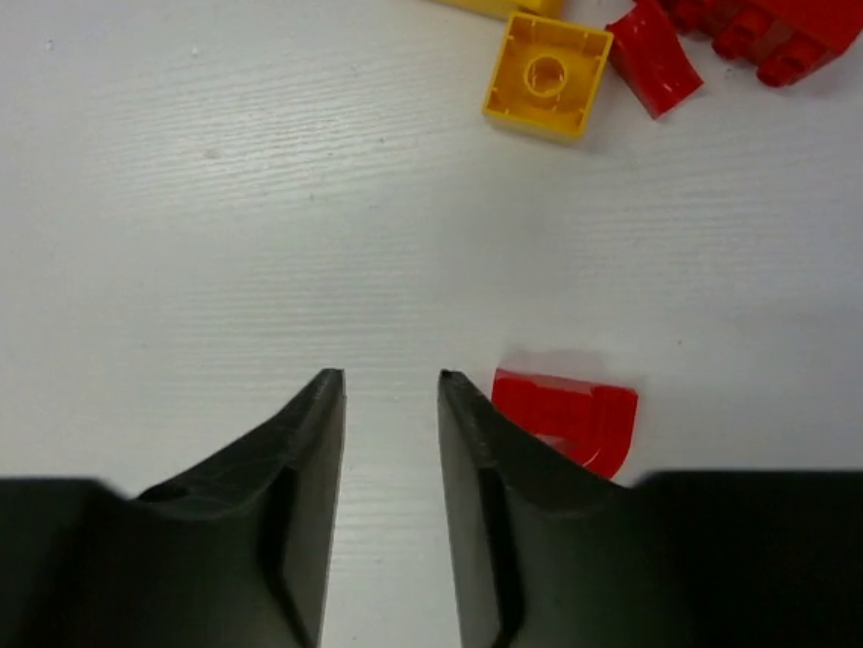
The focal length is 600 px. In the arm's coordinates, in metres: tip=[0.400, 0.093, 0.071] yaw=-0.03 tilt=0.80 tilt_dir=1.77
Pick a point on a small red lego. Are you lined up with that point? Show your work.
Small red lego: pixel (648, 58)
Going straight down, the gripper lands at: (436, 340)
Error right in the picture: about 0.067 m
Error up in the picture: about 0.091 m
Picture right, in the arm's axes = (cos(yaw), sin(yaw)) = (cos(-0.03), sin(-0.03)) = (1.000, -0.030)
Picture up, in the arm's axes = (-sin(yaw), cos(yaw)) = (0.030, 1.000)
Move = error right * picture right + error up * picture up = 0.067 * (1.000, -0.030) + 0.091 * (0.030, 1.000) = (0.070, 0.089) m
Target = tip + move = (0.400, 0.093) + (0.070, 0.089) = (0.470, 0.182) m
Length of the move = sqrt(0.070^2 + 0.089^2) = 0.113 m
Lined up (within 0.02 m)? 0.113 >= 0.02, so no
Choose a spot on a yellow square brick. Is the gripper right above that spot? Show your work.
Yellow square brick: pixel (551, 66)
Going straight down, the gripper lands at: (436, 340)
Error right in the picture: about 0.038 m
Error up in the picture: about 0.088 m
Picture right, in the arm's axes = (cos(yaw), sin(yaw)) = (cos(-0.03), sin(-0.03)) = (1.000, -0.030)
Picture up, in the arm's axes = (-sin(yaw), cos(yaw)) = (0.030, 1.000)
Move = error right * picture right + error up * picture up = 0.038 * (1.000, -0.030) + 0.088 * (0.030, 1.000) = (0.041, 0.087) m
Target = tip + move = (0.400, 0.093) + (0.041, 0.087) = (0.441, 0.180) m
Length of the move = sqrt(0.041^2 + 0.087^2) = 0.096 m
Lined up (within 0.02 m)? 0.096 >= 0.02, so no
